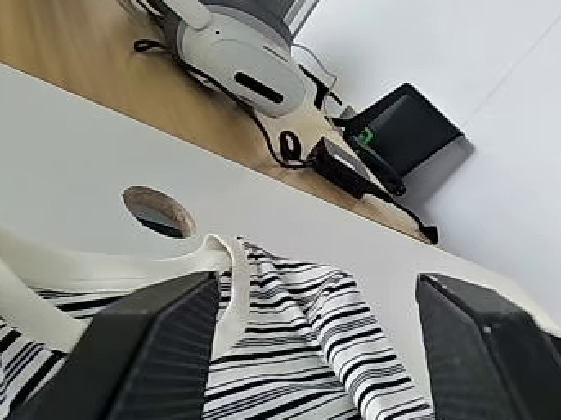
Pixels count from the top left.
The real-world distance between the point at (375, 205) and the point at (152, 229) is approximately 452 millimeters.
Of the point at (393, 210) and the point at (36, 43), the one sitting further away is the point at (393, 210).
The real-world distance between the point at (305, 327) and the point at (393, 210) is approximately 468 millimeters.
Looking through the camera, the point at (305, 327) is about 314 millimeters away.
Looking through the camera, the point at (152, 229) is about 321 millimeters away.
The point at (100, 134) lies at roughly 374 millimeters from the camera.
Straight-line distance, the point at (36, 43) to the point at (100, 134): 131 millimeters.
